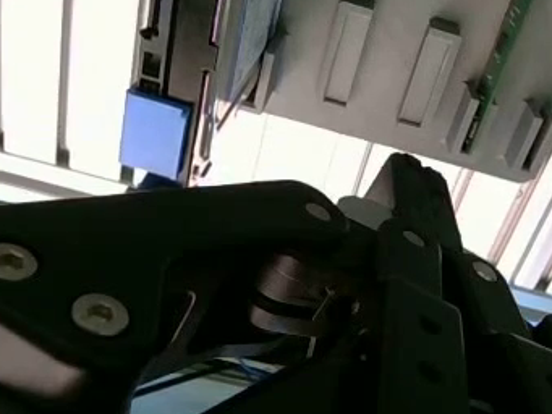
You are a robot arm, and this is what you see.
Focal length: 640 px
(1) Give me the depth of the spot at pixel (68, 67). (Unit: centimetres) Leave out the unit.
Solution: 38.5
(2) Estimate the distance that separates the spot at pixel (287, 55) and the spot at pixel (68, 67). (Unit: centimetres) Leave out the unit.
Solution: 12.7
(3) In three-dimensional space, how far apart are the spot at pixel (211, 249) and the spot at pixel (300, 63)? (Unit: centimetres) Leave out the unit.
Solution: 26.7
(4) Does the spot at pixel (211, 249) appear closer to the camera than the spot at pixel (353, 73) in this picture? (Y/N)
Solution: Y.
(5) how far away is the spot at pixel (233, 101) from the camera in this shot
(Unit: centimetres) Leave out the unit.
Solution: 27.0
(6) the camera and the spot at pixel (473, 130) less than 15 cm apart? (Y/N)
Solution: N.
